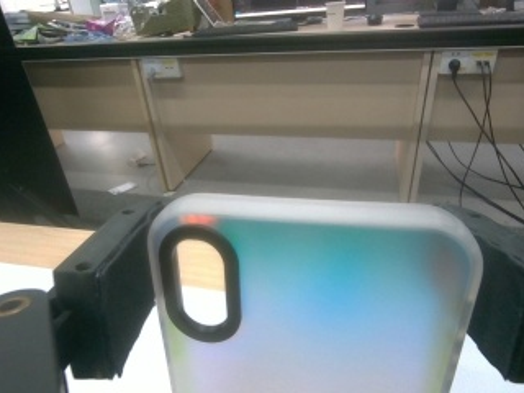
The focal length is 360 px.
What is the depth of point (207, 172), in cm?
204.7
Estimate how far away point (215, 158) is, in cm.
221.8
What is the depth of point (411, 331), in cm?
7.9
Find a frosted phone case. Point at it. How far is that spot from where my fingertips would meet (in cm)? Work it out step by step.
Where the fingertips would meet: pixel (290, 217), depth ≈ 11.2 cm
Frosted phone case: pixel (354, 274), depth ≈ 7.5 cm
Ahead = object depth − fingertip depth = 7.5 − 11.2 = -3.7 cm
Right of the fingertips ≈ 1.1 cm
Down from the fingertips ≈ 1.0 cm
Total distance = √(ahead² + right² + down²) = √((-3.7)² + 1.1² + 1.0²) = 4.0 cm
